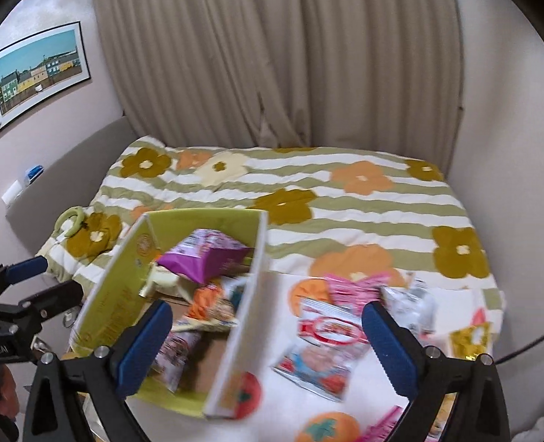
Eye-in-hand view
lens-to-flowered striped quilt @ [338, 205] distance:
840 millimeters
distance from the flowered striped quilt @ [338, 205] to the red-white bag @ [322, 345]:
656 millimeters
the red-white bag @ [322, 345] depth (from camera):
250 millimeters
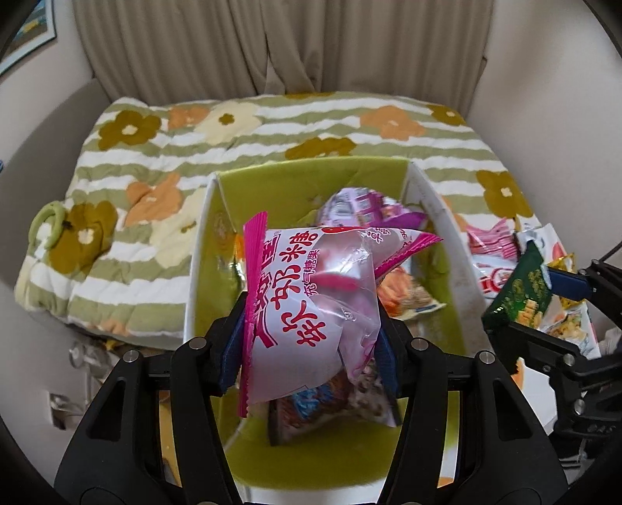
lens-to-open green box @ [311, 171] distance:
278 millimeters
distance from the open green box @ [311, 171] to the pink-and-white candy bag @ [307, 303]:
218 millimeters
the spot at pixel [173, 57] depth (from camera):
817 millimeters
